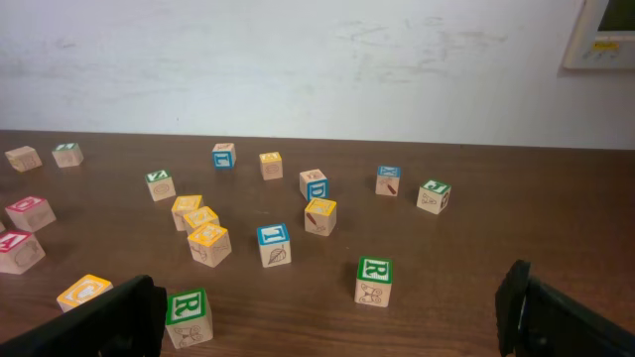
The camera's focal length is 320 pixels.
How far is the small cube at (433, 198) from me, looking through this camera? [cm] 41.3
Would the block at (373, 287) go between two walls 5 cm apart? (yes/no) yes
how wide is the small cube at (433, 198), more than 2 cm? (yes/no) yes
